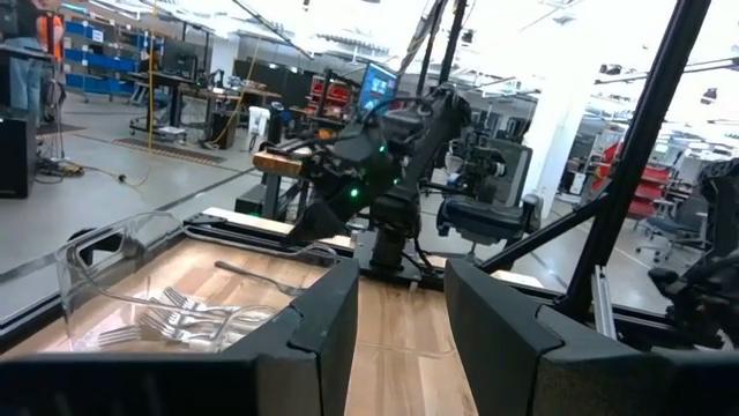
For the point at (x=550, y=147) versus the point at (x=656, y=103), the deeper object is the point at (x=550, y=147).
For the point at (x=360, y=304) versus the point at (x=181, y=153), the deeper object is the point at (x=181, y=153).
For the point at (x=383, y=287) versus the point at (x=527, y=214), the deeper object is the point at (x=527, y=214).
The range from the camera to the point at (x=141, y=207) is 2.97 meters.
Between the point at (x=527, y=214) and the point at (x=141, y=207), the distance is 3.02 meters.
